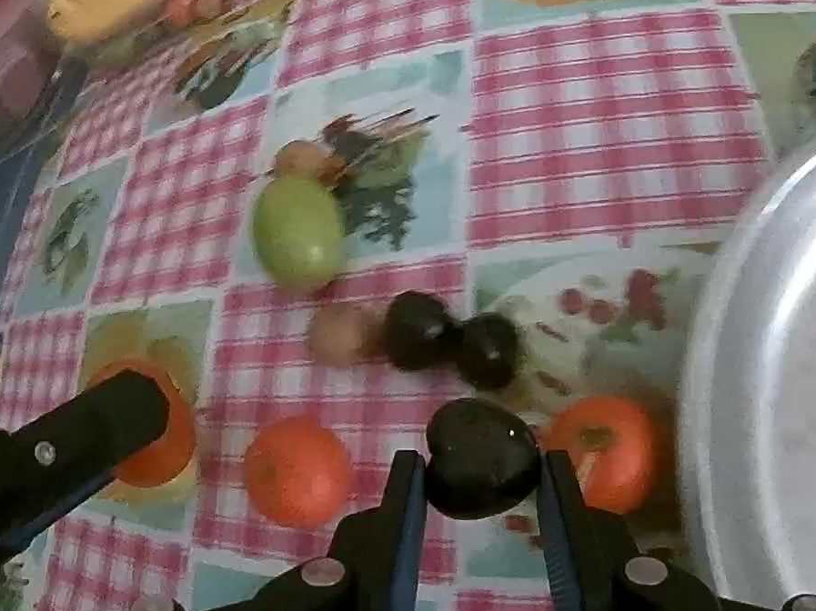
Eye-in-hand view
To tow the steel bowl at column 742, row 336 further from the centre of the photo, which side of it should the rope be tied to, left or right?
right
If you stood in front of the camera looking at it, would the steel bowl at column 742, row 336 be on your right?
no
